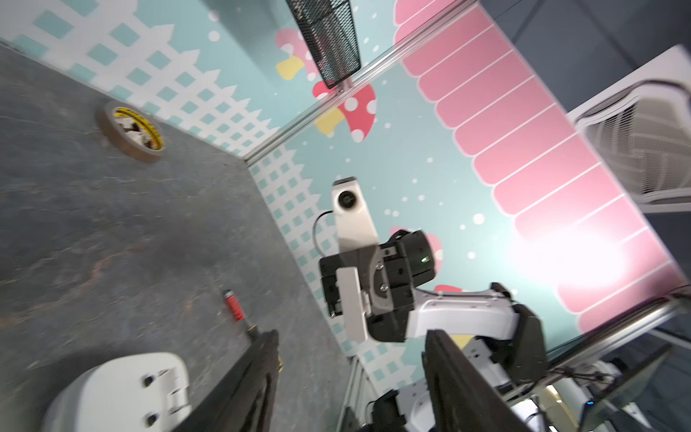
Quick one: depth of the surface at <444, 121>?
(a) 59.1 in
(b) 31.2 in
(b)

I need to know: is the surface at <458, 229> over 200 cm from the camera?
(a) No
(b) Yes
(a)

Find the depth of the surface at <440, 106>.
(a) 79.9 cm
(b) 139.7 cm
(a)

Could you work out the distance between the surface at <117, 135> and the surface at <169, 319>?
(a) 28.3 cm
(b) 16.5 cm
(a)

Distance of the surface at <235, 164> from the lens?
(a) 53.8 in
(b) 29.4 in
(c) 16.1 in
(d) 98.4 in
(b)

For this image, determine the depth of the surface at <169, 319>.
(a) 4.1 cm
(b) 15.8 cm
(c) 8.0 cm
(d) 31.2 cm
(d)

